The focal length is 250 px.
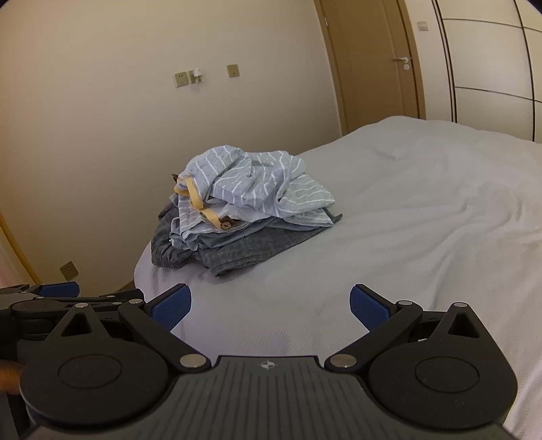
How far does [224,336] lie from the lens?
0.30 meters

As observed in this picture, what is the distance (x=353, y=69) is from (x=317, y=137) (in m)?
0.88

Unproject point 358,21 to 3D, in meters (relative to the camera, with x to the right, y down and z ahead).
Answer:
(0.920, -2.093, 1.765)

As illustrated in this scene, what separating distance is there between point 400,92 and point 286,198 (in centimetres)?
236.4

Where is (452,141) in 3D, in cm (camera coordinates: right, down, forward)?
(73.7, -35.5, 76.1)

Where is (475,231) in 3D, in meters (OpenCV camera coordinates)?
(0.397, 0.001, 0.360)

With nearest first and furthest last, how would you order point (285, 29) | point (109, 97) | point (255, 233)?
point (255, 233), point (109, 97), point (285, 29)

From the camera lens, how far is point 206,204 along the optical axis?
15.59 inches

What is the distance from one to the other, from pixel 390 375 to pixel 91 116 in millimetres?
1565

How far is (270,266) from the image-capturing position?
1.346 feet

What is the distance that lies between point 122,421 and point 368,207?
0.54 m

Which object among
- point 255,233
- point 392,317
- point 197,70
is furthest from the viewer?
point 197,70

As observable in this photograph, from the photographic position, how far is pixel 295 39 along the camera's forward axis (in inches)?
72.93

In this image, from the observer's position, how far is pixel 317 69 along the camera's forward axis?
2148mm

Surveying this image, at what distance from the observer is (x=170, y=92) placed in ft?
4.33

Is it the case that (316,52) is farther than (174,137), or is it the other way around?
(316,52)

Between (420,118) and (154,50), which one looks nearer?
(154,50)

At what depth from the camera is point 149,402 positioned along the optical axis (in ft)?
0.13

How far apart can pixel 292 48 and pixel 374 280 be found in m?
2.30

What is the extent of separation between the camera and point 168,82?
1.29 m

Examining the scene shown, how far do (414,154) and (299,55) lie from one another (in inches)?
73.39

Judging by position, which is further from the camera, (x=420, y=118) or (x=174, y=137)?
(x=420, y=118)

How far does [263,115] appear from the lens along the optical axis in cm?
185.0
